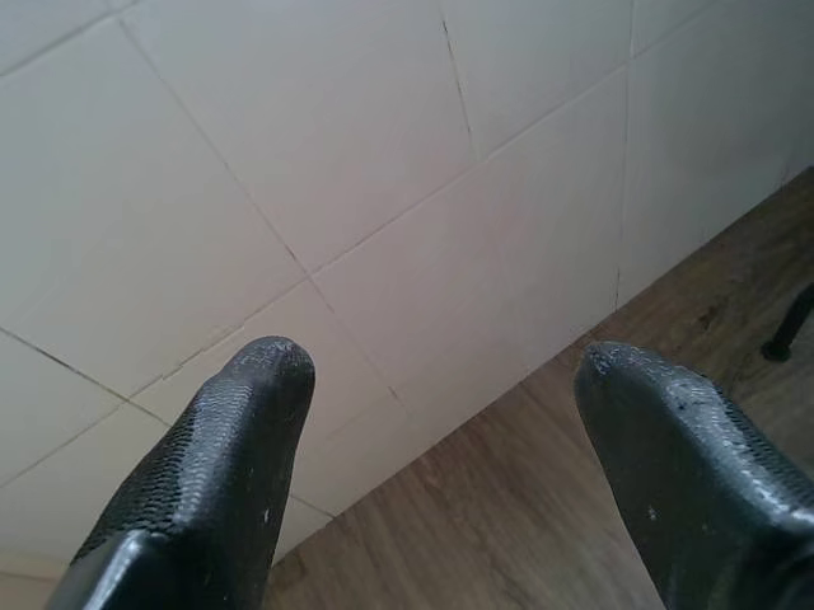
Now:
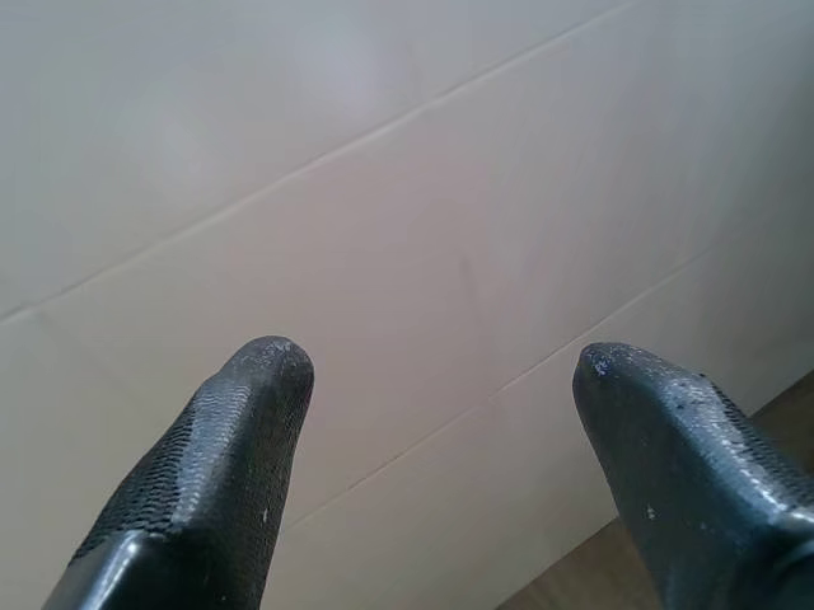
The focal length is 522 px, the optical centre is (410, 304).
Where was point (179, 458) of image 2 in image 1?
on the gripper
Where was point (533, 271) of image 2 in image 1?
[516, 40]
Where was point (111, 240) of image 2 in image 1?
out of view
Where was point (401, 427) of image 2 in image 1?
[406, 195]
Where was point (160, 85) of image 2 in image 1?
out of view
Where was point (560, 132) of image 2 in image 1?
out of view
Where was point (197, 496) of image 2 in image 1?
on the gripper
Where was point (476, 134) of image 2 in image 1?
out of view
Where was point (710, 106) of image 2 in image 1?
out of view
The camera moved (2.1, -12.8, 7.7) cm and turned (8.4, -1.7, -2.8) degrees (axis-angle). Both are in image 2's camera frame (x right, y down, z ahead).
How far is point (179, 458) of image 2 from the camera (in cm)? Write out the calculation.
In image 1: it moves with the camera, so can't triangulate
Depth ≈ 6.1 cm
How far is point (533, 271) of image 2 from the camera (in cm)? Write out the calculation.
In image 1: (516, 40)
Lens distortion: small
Without the rotation = (516, 40) rotated by (-8.4, 1.7, 2.8) degrees = (536, 134)
Shift in y = 134 − 271 = -137 px
Pixels from centre = 134 − 304 = -170 px
Depth = (focal length × move down − pixels from centre × move ahead) / shift = (522 × (-12.8) − (-170) × 7.7) / (-137) = (-6681.6 − (-1309)) / (-137) = -5372.6 / (-137) = 39.2 cm
